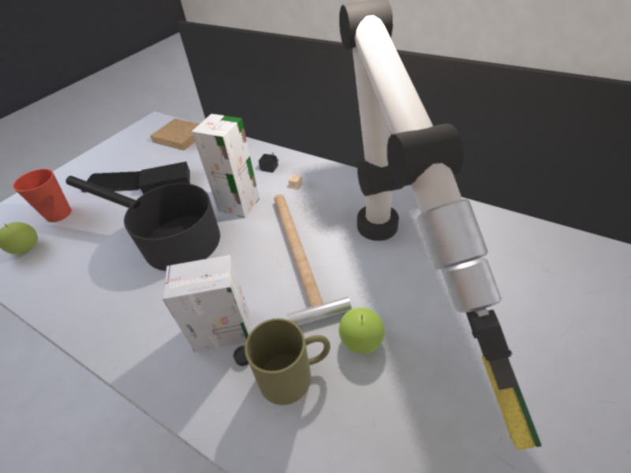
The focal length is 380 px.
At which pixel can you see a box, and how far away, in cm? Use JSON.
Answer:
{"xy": [175, 134], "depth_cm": 111.4}

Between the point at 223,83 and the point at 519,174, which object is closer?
the point at 519,174

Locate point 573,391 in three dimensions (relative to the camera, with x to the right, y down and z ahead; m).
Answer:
(0.375, 0.226, 0.557)

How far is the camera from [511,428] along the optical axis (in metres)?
0.405

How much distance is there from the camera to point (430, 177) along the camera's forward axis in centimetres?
45.2

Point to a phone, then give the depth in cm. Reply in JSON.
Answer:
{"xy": [117, 180], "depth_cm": 99.8}

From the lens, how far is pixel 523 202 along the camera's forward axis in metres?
1.032

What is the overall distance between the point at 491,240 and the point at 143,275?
0.707 m

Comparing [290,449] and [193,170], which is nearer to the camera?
[290,449]

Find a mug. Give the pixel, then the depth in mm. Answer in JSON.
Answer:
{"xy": [279, 353], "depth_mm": 621}

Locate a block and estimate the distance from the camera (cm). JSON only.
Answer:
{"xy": [295, 181], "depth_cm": 91.6}

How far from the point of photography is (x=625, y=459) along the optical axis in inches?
19.43

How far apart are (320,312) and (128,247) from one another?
465 mm

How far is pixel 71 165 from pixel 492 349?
115.4 cm

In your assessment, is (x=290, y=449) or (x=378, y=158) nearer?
(x=290, y=449)

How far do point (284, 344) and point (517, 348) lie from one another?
14.61 inches

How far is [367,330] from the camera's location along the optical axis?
579 millimetres

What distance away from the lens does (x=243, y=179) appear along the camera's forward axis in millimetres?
827

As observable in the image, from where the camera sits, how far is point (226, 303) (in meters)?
0.568

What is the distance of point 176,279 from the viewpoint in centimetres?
55.9

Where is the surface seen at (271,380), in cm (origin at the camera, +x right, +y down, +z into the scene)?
(-5.9, 19.3, 51.2)
